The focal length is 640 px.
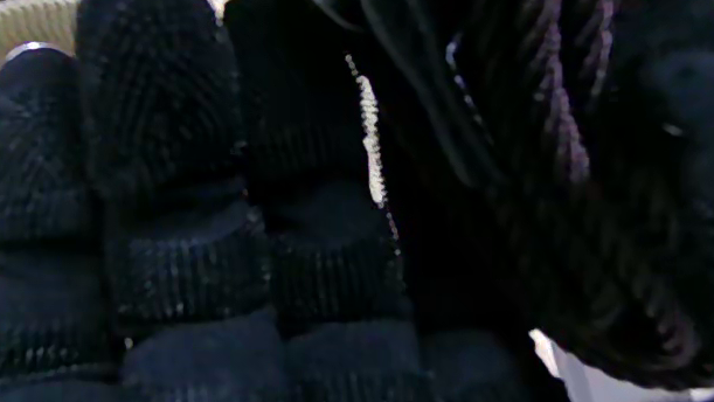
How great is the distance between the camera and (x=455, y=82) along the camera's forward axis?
0.08 meters

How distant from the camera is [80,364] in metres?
0.08

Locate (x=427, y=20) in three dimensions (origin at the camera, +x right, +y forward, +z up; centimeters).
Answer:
(0.9, 8.1, 2.3)

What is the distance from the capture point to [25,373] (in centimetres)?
8.2

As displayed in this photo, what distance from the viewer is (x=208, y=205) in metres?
0.08

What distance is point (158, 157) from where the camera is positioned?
79mm

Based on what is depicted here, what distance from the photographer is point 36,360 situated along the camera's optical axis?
0.08 meters

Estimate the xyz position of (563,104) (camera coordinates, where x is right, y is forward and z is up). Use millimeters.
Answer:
(26, 81, 13)

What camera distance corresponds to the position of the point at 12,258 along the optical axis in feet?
0.28

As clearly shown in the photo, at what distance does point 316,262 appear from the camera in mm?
88

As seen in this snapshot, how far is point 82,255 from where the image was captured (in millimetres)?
88

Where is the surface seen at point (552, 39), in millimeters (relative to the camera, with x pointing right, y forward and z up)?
(24, 77, 20)
